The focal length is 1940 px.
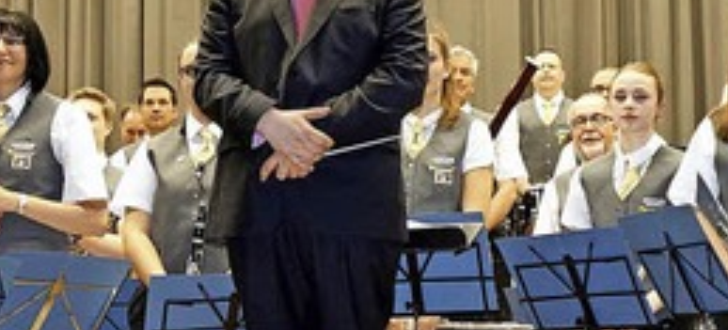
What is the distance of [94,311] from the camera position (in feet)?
19.2

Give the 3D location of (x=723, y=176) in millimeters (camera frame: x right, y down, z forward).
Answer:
(1080, 34, 5787)

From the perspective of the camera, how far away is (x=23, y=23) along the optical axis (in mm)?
6349

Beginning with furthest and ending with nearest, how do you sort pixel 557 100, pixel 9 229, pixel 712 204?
pixel 557 100 > pixel 9 229 > pixel 712 204

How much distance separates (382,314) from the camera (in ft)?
13.5

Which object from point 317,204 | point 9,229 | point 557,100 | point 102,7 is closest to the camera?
point 317,204

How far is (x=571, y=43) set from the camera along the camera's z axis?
11838mm

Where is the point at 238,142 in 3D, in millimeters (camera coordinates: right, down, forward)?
(-265, -47, 4112)

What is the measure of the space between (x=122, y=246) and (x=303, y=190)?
109 inches

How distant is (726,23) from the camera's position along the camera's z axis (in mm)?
11656

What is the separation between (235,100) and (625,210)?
2.63 meters

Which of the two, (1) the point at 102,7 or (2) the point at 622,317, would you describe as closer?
(2) the point at 622,317

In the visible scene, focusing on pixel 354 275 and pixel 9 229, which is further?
pixel 9 229

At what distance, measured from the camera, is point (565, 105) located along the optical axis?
32.1ft

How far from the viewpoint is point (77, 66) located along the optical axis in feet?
40.8

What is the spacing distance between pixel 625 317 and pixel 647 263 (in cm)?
19

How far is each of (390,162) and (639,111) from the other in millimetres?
2448

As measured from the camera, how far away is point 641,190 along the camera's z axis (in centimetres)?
641

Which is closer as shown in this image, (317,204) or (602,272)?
(317,204)

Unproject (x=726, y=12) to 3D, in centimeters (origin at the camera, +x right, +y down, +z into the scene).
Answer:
(219, -92, 1167)

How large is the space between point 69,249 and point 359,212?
2.58 metres

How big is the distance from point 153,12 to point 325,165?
845 cm

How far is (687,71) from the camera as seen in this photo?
1169 cm
